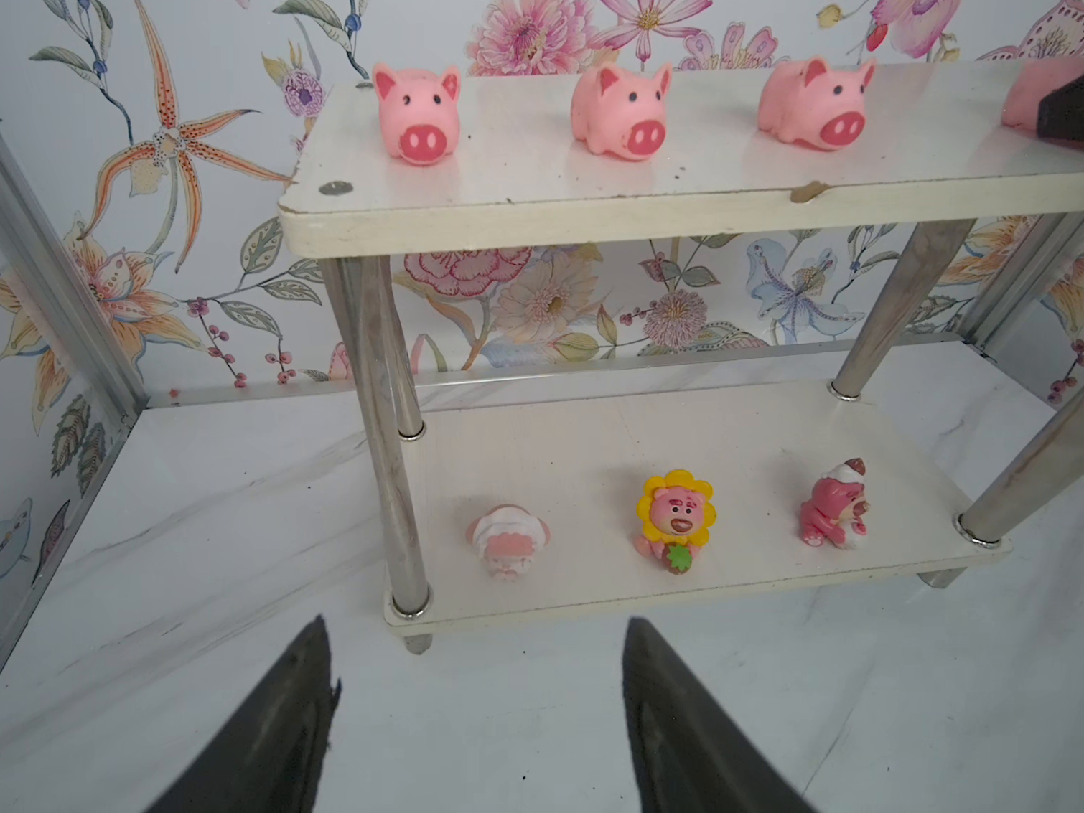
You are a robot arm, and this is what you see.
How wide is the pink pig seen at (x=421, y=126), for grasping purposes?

Roughly 3 cm.

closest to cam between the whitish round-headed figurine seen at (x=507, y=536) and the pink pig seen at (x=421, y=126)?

The pink pig.

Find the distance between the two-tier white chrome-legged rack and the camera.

Roughly 18 cm.

